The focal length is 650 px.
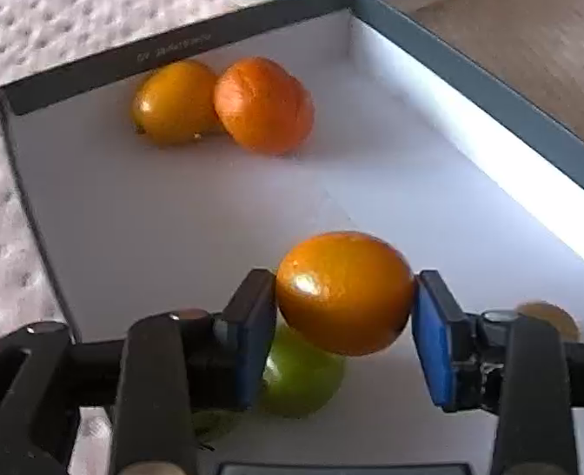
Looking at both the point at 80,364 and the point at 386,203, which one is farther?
the point at 386,203

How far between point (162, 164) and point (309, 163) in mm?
60

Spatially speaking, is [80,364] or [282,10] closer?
[80,364]

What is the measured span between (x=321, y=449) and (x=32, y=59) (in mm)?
257

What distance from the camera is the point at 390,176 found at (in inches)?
10.10

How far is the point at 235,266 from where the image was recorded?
0.23m

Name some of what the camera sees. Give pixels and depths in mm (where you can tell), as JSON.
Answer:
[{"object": "small brown fruit", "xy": [547, 318]}, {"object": "green fruit", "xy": [304, 377], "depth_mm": 173}, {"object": "orange", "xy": [345, 292], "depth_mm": 140}]

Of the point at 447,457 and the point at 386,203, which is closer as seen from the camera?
the point at 447,457

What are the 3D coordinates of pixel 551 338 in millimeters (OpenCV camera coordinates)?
(40, 17, 96)

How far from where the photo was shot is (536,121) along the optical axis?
0.729ft

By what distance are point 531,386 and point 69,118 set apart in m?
0.22

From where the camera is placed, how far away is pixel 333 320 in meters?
0.14

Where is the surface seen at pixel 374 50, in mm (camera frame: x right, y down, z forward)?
(38, -87, 291)

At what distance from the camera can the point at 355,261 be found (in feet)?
0.47

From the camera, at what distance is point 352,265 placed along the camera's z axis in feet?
0.47

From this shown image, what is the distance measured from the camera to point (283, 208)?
9.64 inches

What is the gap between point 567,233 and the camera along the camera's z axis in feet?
0.75

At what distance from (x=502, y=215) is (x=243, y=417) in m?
0.13
